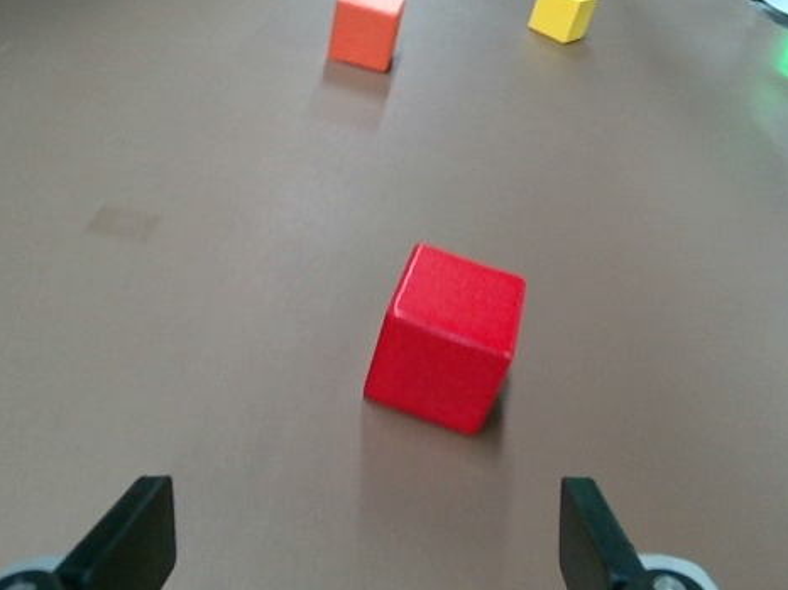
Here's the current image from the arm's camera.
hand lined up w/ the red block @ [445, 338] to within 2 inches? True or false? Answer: true
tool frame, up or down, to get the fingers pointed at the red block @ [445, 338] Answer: up
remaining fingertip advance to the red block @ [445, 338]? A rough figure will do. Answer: about 0.08 meters
